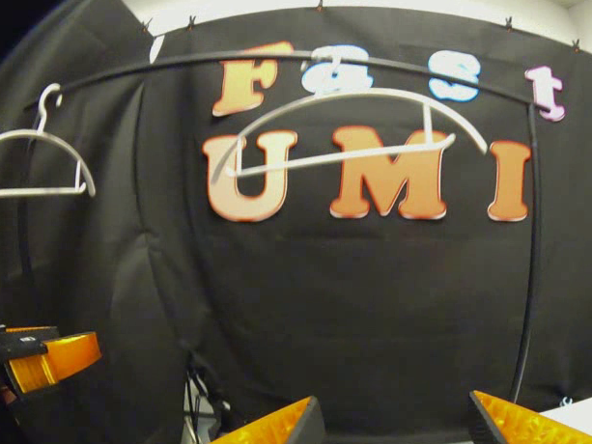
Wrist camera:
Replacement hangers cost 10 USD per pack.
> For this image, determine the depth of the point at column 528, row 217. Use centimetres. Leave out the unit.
89.5
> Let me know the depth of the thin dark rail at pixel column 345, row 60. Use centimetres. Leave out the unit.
39.3
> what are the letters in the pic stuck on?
A black cloth backdrop
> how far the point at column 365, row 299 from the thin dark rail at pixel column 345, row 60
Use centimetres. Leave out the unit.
87.4
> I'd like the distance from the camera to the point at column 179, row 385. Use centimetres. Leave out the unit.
99.6
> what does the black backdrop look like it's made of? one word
Fabric
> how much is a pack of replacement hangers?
A pack of replacement hangers costs 10 USD.
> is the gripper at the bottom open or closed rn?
The gripper is open.
